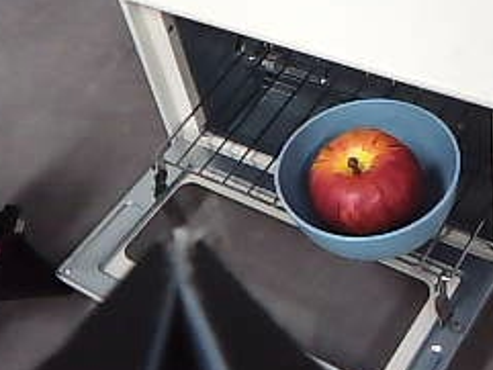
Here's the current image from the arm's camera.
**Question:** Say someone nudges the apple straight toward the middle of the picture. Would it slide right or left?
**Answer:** left

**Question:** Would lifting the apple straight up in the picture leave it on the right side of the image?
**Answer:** yes

